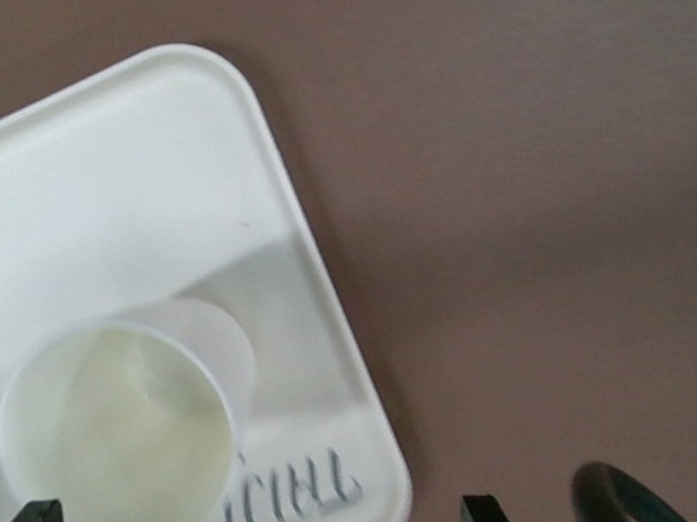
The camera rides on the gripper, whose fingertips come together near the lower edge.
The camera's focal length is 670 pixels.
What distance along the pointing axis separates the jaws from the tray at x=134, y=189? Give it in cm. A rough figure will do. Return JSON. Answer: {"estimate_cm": 12}
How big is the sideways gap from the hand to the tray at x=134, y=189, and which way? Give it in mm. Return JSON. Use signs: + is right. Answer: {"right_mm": -58}
